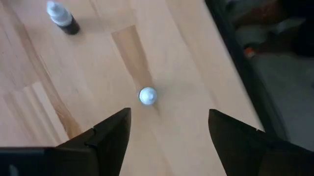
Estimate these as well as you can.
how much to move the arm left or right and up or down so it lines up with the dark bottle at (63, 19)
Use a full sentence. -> The horizontal and vertical correction to target the dark bottle at (63, 19) is 0.100 m left and 0.067 m up.
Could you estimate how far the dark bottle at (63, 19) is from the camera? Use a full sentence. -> The estimated depth of the dark bottle at (63, 19) from the camera is 0.149 m.
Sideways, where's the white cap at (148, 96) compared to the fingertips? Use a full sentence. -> To line the gripper up with the white cap at (148, 96), it needs to move 0.021 m left.
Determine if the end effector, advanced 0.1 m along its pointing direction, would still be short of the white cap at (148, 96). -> No
